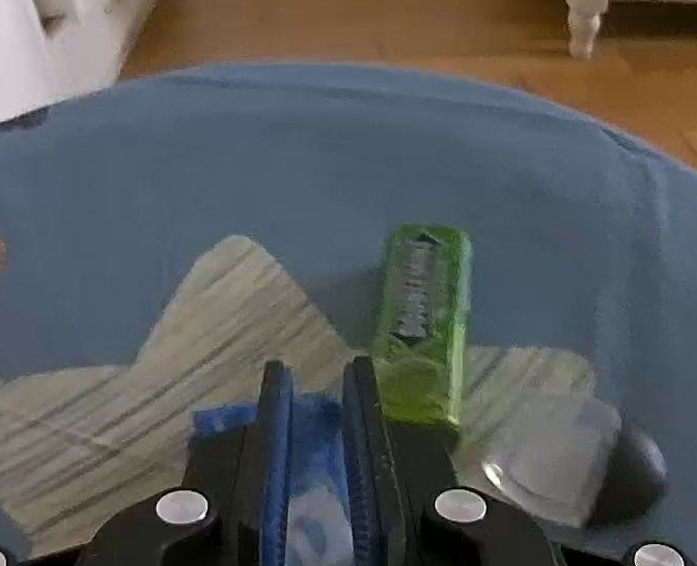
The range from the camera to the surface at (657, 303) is 0.228m.
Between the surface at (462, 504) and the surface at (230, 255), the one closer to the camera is the surface at (462, 504).
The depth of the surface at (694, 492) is 0.178m.
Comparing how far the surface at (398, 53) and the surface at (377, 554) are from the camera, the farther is the surface at (398, 53).
